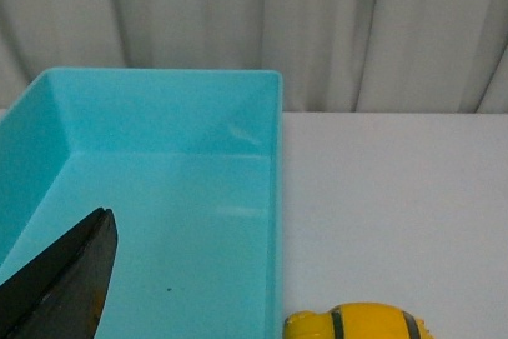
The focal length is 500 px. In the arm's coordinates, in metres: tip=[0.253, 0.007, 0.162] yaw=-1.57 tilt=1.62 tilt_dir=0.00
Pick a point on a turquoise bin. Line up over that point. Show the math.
Turquoise bin: pixel (165, 177)
Where the gripper would land: below the image
Offset right in the image: about -0.105 m
Offset up in the image: about 0.351 m
Image right, in the arm's axes = (cos(yaw), sin(yaw)) = (cos(-1.57), sin(-1.57)) = (0.001, -1.000)
Image up, in the arm's axes = (-sin(yaw), cos(yaw)) = (1.000, 0.001)
Move = offset right * image right + offset up * image up = -0.105 * (0.001, -1.000) + 0.351 * (1.000, 0.001) = (0.351, 0.105) m
Target = tip + move = (0.253, 0.007) + (0.351, 0.105) = (0.604, 0.112) m
Distance to move = sqrt(0.351^2 + 0.105^2) = 0.366 m
Lined up before the move (within 0.02 m)? 0.366 >= 0.02, so no
